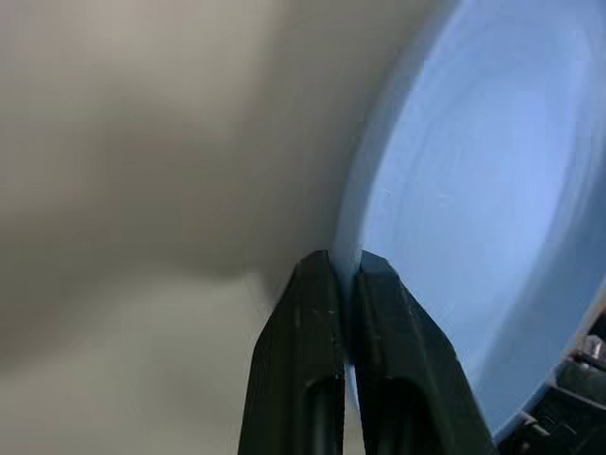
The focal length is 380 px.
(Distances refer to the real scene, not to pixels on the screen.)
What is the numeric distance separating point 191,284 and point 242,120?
4.0cm

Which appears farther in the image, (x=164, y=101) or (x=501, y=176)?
(x=501, y=176)

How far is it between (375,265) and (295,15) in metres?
0.059

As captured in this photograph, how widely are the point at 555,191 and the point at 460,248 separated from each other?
0.245 ft

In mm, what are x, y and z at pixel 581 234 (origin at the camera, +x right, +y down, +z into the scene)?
(147, 2, 195)

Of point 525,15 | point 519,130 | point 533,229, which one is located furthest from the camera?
point 533,229

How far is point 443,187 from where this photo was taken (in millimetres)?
120

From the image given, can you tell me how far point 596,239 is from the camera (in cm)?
19.5

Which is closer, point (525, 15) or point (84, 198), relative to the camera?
point (84, 198)

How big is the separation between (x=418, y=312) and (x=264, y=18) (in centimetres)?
7.0

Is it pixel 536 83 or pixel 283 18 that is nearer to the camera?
pixel 283 18

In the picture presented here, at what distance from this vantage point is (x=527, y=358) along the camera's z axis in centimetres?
19.2

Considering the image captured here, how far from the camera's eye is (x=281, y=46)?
0.084 meters

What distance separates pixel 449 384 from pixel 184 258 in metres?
0.061

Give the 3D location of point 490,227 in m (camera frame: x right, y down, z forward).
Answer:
(0.077, -0.001, 0.152)

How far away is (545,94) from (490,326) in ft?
0.347

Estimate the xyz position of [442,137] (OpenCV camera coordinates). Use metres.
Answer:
(0.042, -0.028, 0.112)

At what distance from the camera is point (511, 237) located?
169 mm

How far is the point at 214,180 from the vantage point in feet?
0.276

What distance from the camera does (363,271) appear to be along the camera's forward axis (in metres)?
0.079

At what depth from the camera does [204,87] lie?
0.077 meters

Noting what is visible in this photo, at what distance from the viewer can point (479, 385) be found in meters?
0.176

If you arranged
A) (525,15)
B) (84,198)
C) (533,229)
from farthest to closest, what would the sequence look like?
1. (533,229)
2. (525,15)
3. (84,198)
